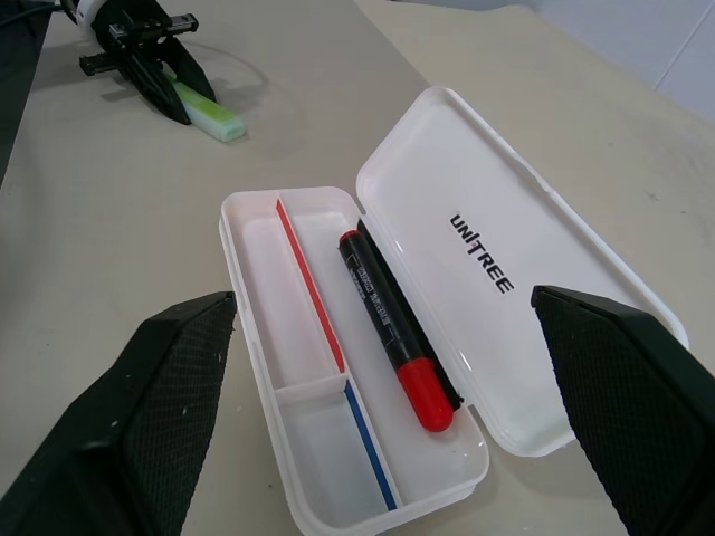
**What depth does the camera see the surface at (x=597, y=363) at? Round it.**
Around 0.08 m

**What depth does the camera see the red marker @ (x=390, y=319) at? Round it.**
Around 0.23 m

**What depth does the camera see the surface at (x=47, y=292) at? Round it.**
Around 0.23 m

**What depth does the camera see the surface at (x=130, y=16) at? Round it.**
Around 0.34 m

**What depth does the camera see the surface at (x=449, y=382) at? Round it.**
Around 0.21 m

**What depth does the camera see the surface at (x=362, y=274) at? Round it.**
Around 0.25 m

